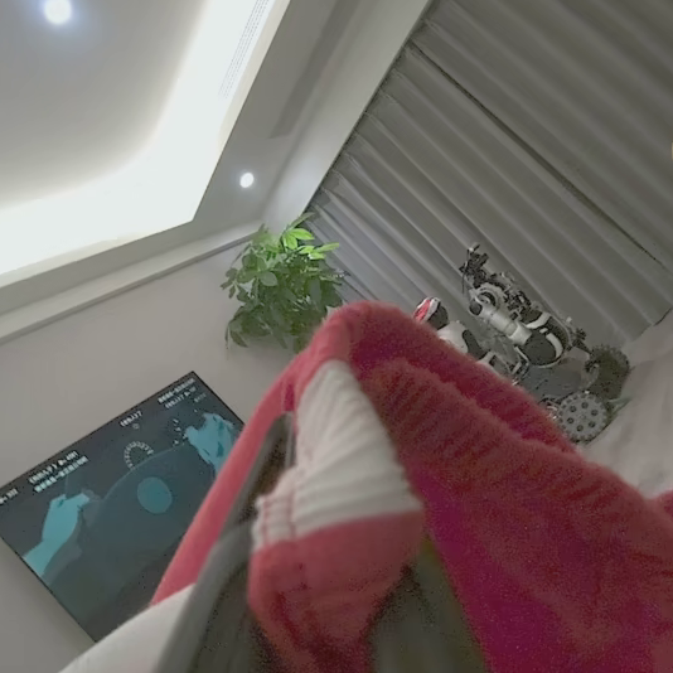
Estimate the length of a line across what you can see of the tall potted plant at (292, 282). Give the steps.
True size ≈ 68.8 cm
Endpoints: (223, 288), (340, 279)
Apparent size = √((340 − 223)² + (288 − 279)²) = 117 px
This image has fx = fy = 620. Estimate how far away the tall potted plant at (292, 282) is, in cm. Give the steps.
Depth = focal length × true size / apparent size = 620 × 68.8 / 117 = 364.6 cm
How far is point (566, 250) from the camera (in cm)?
336.0
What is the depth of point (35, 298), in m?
2.985
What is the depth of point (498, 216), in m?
3.478
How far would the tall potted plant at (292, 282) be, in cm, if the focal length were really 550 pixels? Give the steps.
Depth = focal length × true size / apparent size = 550 × 68.8 / 117 = 323.4 cm
